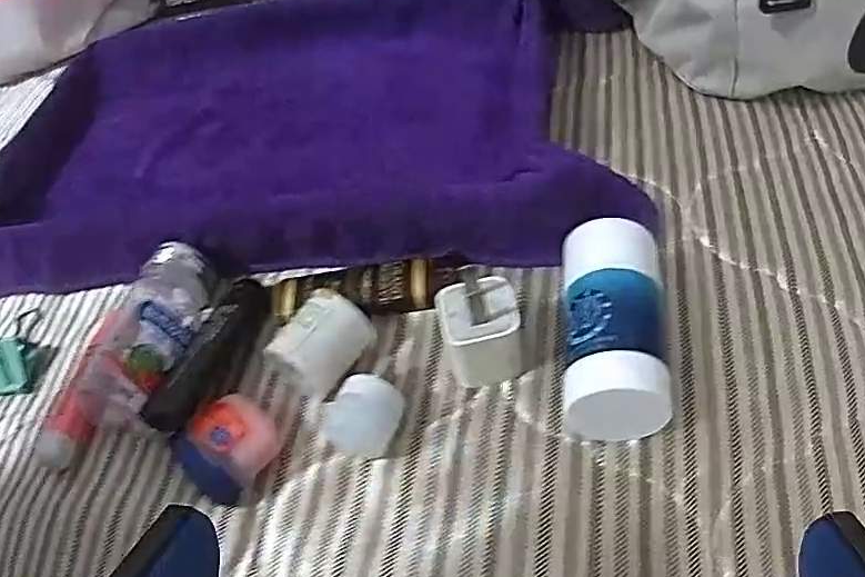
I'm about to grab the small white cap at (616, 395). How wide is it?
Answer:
Approximately 3.5 centimeters.
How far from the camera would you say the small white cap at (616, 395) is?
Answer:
Approximately 21.2 centimeters.
